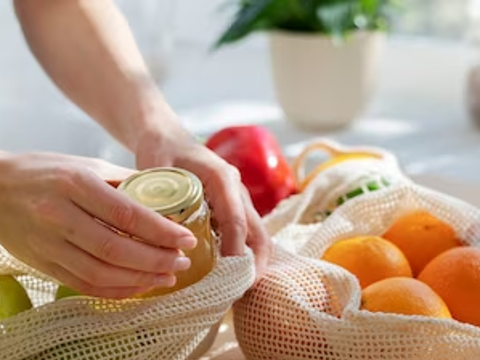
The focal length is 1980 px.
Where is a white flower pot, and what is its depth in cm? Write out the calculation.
Location: (325, 76)
Opposite edges: (273, 87), (379, 65)
Apparent size = √((379 - 273)² + (87 - 65)²) = 108 px
Real size ≈ 14.1 cm
Distance from the camera = focal length · real size / apparent size = 1980 · 14.1 / 108 = 258.5 cm
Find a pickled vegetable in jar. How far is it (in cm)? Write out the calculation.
Location: (180, 209)
Opposite edges: (158, 167), (199, 278)
Apparent size = √((199 - 158)² + (278 - 167)²) = 118 px
Real size ≈ 8.2 cm
Distance from the camera = focal length · real size / apparent size = 1980 · 8.2 / 118 = 137.6 cm
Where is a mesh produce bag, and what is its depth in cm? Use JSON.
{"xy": [39, 338], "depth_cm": 136.6}
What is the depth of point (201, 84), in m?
2.989
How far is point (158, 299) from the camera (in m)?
1.381
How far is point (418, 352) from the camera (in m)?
1.391
